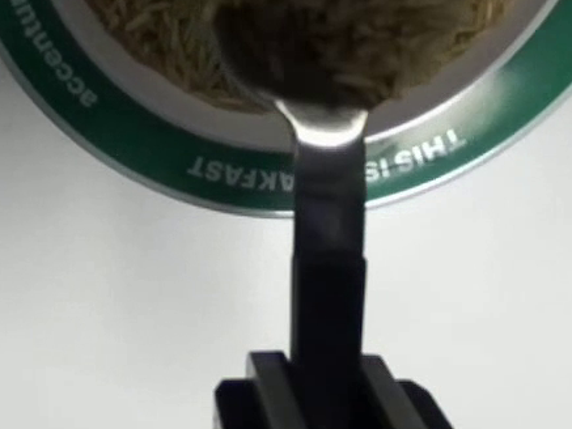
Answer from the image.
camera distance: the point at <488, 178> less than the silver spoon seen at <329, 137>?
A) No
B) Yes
A) No
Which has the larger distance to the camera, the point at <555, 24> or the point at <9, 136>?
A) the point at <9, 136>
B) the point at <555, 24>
A) the point at <9, 136>
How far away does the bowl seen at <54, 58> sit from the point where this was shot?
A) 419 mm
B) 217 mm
B) 217 mm
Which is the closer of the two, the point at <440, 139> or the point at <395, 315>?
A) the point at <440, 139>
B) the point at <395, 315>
A) the point at <440, 139>
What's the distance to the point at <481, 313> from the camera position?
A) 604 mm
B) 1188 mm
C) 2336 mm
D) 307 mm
D) 307 mm
